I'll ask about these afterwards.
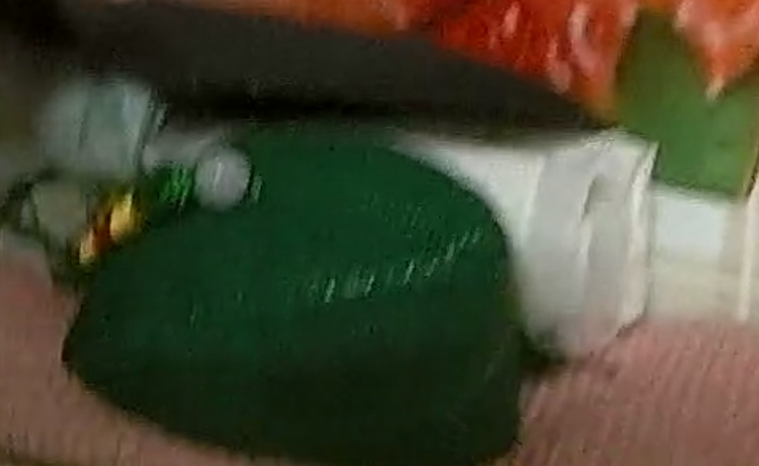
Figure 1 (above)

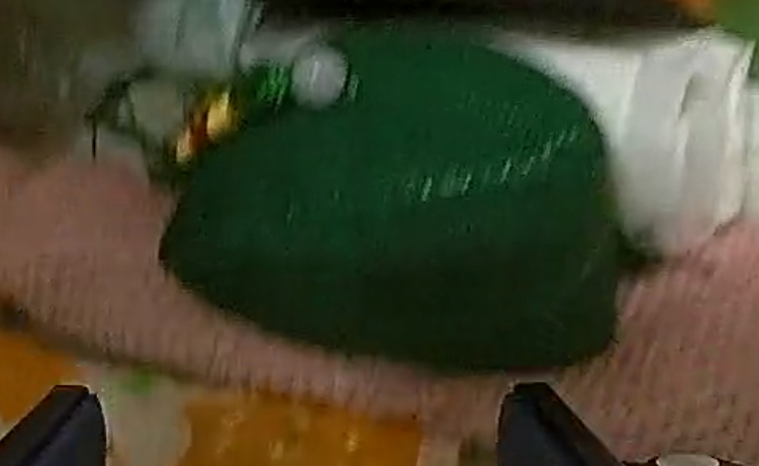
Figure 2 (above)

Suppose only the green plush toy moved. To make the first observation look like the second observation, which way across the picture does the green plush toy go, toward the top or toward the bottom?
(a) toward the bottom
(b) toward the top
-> b
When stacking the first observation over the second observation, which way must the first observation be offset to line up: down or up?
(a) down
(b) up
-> b
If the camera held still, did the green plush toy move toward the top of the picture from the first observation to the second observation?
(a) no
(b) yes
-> b
